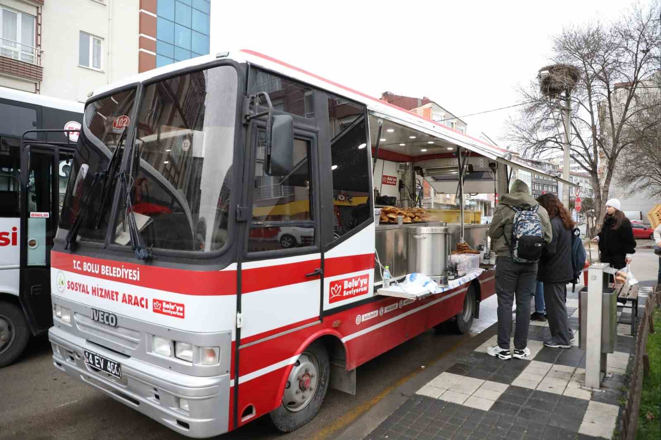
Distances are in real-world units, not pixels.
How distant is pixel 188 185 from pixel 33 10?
63.3 feet

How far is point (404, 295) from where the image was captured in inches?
172

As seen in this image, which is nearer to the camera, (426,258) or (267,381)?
(267,381)

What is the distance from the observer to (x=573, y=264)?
6.86 meters

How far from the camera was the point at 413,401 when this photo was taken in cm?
431

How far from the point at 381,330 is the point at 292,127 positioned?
251 cm

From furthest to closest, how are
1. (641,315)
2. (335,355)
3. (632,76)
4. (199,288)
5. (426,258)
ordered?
(632,76), (641,315), (426,258), (335,355), (199,288)

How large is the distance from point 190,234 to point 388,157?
5805 mm

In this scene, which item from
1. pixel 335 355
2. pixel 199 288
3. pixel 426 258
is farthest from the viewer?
pixel 426 258

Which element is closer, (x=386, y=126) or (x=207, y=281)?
(x=207, y=281)

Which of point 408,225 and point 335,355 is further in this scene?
point 408,225

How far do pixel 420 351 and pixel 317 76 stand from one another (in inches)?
160

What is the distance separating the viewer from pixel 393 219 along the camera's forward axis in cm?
538

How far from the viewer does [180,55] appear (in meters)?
24.7

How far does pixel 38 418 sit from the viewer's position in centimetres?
402

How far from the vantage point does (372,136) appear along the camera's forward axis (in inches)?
196

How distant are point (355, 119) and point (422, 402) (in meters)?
2.78

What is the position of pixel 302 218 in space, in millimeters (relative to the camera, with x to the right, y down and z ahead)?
(-226, -15, 3609)

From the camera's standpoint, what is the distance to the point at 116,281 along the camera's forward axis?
10.9ft

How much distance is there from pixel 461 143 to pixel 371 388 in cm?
334

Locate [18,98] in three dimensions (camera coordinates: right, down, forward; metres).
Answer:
(-3.90, -1.52, 5.64)

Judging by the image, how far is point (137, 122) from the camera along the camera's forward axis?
345cm

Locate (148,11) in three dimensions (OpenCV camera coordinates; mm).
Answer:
(-9005, -10310, 22328)
